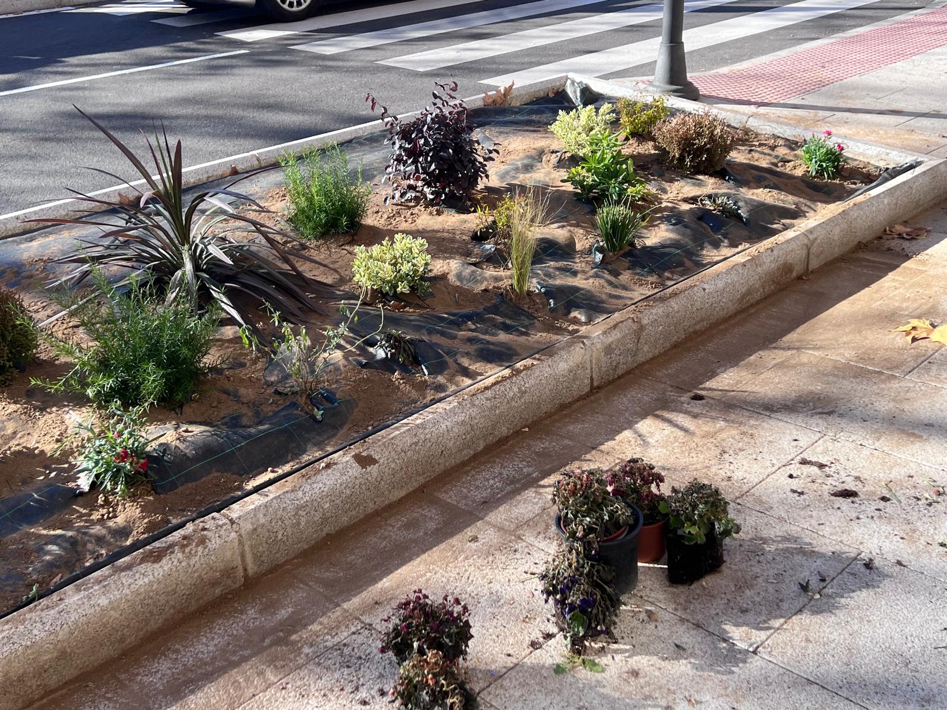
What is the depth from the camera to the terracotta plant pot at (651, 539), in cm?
343.6
